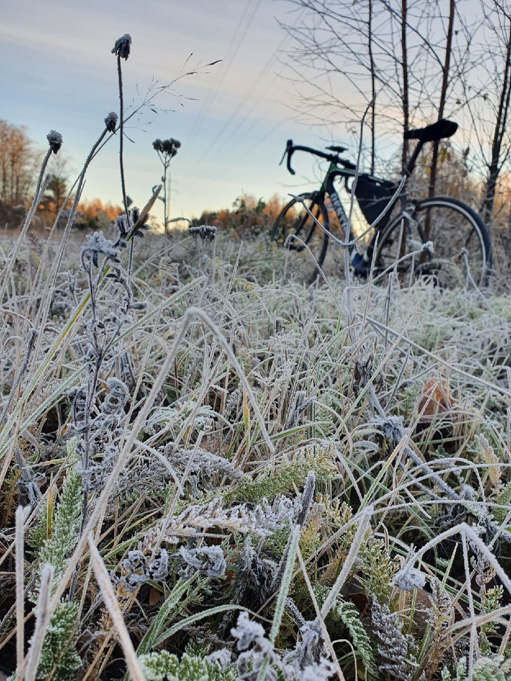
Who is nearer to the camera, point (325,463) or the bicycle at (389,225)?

The nearer one is point (325,463).

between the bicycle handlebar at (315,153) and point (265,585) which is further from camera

I think the bicycle handlebar at (315,153).

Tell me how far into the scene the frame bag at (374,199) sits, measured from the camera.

3.37 metres from the camera.

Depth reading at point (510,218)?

About 3.96 metres.

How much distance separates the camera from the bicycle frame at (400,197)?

3.21 metres from the camera.

